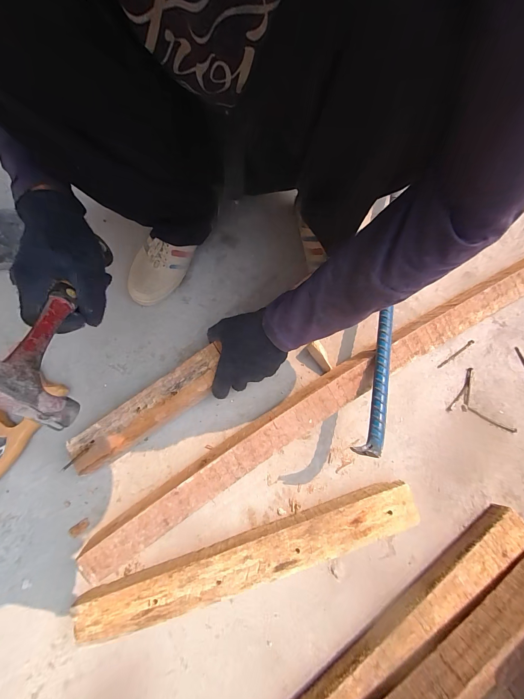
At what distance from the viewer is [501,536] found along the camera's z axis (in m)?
0.392

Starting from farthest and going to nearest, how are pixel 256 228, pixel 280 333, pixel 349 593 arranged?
1. pixel 256 228
2. pixel 349 593
3. pixel 280 333

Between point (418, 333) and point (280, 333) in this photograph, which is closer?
point (280, 333)

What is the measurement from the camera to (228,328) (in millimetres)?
401

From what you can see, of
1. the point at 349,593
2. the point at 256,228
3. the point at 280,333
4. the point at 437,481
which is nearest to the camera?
the point at 280,333

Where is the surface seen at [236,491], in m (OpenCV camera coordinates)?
(-0.039, 0.215, 0.436)

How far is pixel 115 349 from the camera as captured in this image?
1.626 feet

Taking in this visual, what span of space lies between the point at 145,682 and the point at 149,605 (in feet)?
0.378

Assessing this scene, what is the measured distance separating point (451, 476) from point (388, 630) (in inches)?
8.74

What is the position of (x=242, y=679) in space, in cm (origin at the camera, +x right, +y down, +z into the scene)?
(-2.5, 43.1, 37.6)

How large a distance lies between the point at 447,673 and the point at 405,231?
475 mm

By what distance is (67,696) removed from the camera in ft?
1.238

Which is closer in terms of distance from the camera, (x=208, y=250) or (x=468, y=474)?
(x=468, y=474)

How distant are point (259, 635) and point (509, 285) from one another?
0.637m

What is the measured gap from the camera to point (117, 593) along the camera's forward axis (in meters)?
0.367

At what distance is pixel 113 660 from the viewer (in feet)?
1.278

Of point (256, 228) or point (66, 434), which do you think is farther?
point (256, 228)

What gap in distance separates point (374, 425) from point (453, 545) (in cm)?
22.3

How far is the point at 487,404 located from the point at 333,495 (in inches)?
11.59

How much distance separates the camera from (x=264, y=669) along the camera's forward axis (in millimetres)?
379

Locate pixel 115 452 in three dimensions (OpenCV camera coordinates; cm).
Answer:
(-20.9, 14.7, 41.0)

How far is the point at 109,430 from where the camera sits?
41.9 cm

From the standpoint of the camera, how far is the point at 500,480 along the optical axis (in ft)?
1.446
